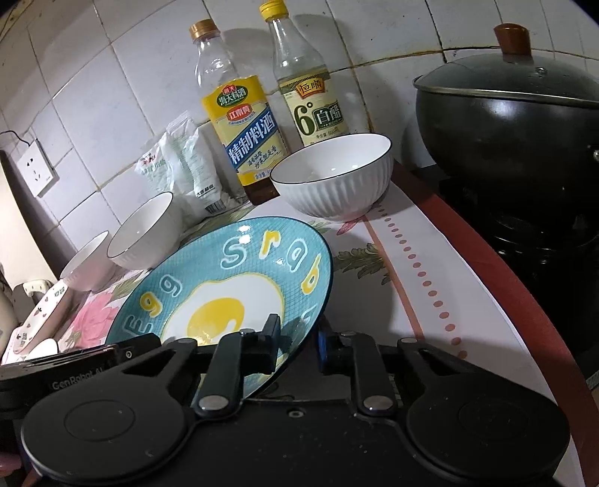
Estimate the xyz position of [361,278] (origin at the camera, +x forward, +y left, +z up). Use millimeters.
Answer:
(194, -48, -13)

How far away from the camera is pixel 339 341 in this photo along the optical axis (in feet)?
0.329

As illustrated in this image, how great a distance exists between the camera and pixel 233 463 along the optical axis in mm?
40

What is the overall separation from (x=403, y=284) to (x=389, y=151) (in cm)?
11.1

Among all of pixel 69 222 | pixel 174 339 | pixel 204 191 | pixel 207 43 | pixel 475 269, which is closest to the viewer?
pixel 475 269

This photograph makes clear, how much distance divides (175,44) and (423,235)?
392mm

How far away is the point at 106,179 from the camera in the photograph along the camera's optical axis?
1.255ft

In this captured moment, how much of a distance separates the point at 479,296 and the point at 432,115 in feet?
0.533

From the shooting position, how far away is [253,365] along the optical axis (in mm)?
96

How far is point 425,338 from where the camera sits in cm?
13.9

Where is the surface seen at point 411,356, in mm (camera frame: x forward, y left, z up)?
(80, -37, -31)

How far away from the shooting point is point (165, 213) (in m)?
0.296

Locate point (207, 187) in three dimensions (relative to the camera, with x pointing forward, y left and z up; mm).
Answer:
(361, 119, 100)

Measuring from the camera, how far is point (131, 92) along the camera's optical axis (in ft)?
1.004

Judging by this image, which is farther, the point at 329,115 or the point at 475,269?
the point at 329,115

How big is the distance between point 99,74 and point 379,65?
1.377 feet

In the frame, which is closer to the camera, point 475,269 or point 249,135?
point 475,269

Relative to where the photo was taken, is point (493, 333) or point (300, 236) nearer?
point (493, 333)

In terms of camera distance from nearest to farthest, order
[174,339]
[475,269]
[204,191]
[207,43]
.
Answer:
[475,269], [174,339], [207,43], [204,191]

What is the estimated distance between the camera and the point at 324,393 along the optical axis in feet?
0.447

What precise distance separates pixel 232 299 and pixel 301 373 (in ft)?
0.300

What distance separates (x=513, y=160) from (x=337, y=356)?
0.189 meters

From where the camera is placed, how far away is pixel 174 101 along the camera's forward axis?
1.069ft
